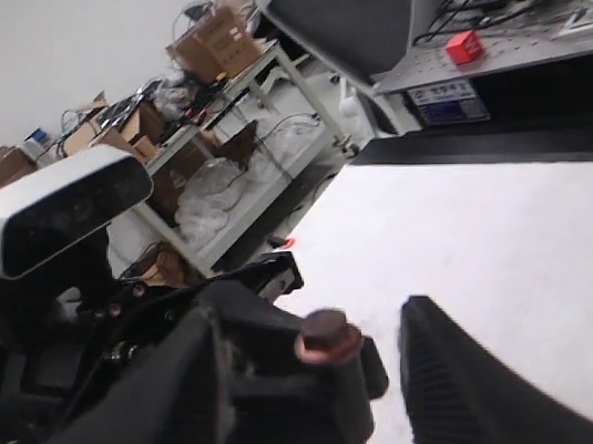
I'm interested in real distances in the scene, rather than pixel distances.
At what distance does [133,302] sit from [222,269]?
9.056 ft

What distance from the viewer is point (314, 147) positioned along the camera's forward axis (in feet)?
10.31

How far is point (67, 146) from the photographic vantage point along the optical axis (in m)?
3.12

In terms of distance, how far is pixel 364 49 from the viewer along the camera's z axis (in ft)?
4.70

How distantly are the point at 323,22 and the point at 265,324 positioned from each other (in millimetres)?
1327

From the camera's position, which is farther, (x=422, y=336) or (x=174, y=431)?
(x=422, y=336)

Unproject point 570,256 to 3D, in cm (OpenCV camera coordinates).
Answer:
(23.1, 2.9, 46.1)

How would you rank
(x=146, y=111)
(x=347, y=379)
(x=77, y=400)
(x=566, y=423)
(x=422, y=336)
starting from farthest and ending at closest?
(x=146, y=111)
(x=77, y=400)
(x=347, y=379)
(x=422, y=336)
(x=566, y=423)

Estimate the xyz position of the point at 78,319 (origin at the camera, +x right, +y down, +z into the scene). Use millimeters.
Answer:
(-85, 38, 218)

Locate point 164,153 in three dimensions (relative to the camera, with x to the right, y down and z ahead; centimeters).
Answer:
(-65.8, -34.4, 272.3)

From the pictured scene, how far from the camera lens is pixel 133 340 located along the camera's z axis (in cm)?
20.5

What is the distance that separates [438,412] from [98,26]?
4.70 meters

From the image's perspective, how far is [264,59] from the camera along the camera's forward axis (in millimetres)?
2831

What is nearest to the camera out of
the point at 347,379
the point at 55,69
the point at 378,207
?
the point at 347,379

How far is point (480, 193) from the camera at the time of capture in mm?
608

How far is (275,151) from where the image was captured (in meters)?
3.32

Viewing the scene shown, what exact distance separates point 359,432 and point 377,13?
1.30 metres

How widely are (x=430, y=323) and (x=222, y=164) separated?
3114 millimetres

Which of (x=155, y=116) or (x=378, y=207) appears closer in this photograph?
(x=378, y=207)

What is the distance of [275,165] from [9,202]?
2952 mm

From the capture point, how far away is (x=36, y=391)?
8.14 inches

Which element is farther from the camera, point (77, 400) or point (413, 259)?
point (413, 259)

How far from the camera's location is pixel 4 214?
7.32 inches
